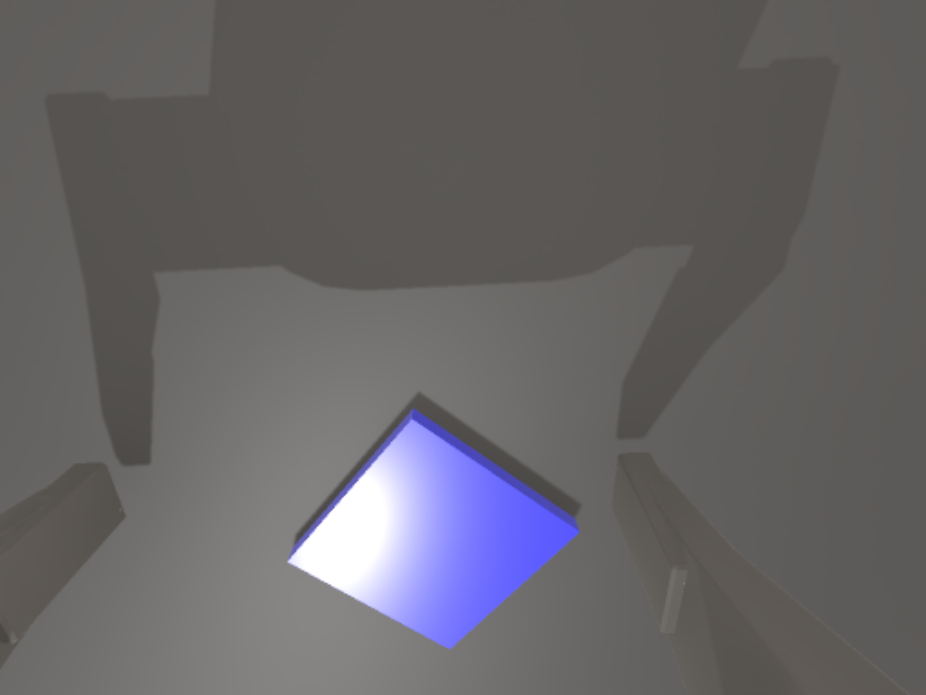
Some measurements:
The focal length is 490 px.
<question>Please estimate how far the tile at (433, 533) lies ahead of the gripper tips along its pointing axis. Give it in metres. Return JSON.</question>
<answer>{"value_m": 0.005}</answer>
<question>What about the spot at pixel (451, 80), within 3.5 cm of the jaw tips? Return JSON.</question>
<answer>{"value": false}</answer>
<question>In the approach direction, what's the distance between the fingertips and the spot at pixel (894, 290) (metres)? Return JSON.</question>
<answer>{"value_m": 0.014}</answer>
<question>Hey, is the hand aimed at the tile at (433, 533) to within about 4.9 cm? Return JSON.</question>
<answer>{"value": true}</answer>
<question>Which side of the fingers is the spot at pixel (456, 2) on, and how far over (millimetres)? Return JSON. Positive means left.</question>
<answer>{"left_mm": -19}</answer>
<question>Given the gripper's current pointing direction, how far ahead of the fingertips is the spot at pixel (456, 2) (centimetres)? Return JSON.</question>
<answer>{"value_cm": 1.3}</answer>
